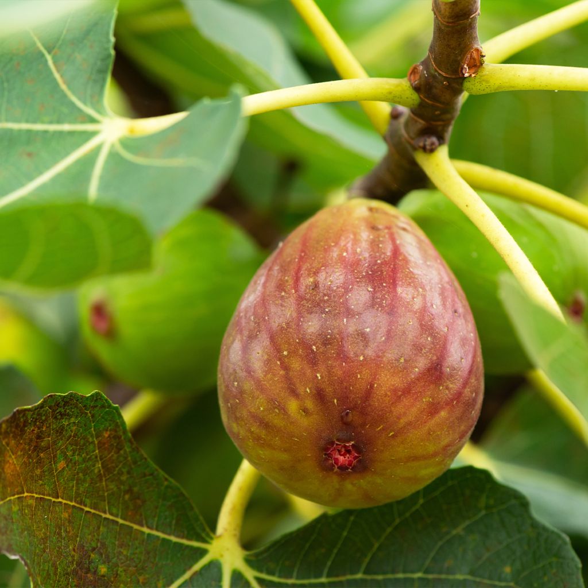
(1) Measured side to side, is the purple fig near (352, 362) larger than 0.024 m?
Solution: Yes
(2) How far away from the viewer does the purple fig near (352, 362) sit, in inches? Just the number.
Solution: 8.2
